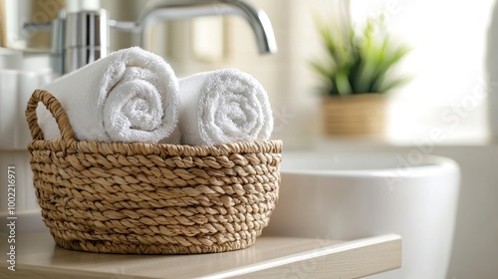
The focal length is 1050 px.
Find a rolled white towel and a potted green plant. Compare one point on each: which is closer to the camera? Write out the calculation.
Rolled white towel: pixel (119, 100), depth ≈ 108.0 cm
Potted green plant: pixel (358, 75), depth ≈ 235.7 cm
Comparison: 108.0 < 235.7
Answer: rolled white towel
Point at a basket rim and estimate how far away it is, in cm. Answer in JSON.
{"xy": [124, 147], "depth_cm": 107.4}
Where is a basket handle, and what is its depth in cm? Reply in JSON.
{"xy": [53, 111], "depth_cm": 113.2}
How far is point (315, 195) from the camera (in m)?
1.272
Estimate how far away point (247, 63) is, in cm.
235.1
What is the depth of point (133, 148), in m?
1.074
